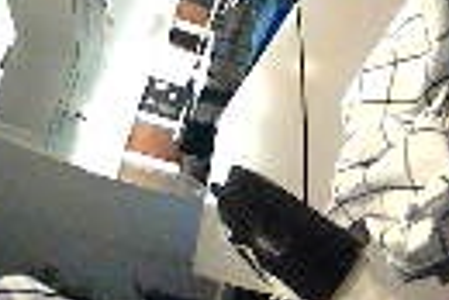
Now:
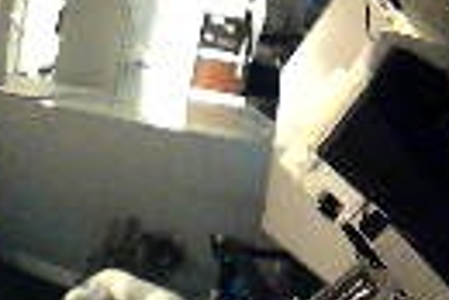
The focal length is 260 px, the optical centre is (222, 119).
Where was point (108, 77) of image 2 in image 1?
[45, 122]
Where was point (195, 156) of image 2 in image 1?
[124, 209]
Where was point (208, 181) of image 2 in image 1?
[137, 236]
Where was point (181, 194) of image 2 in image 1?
[106, 249]
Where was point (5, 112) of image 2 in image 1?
out of view
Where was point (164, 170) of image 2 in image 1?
[89, 221]
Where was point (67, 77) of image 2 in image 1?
[3, 114]
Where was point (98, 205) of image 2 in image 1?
[15, 251]
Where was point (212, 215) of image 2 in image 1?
[138, 274]
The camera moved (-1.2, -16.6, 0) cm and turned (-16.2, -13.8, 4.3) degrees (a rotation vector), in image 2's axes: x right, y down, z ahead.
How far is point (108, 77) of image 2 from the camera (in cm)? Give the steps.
Match in image 1: (45, 122)
Lens distortion: too large to triangulate
Depth ≈ 360.6 cm
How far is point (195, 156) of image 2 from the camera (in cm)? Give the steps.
Match in image 1: (124, 209)
Lens distortion: too large to triangulate
Depth ≈ 239.3 cm
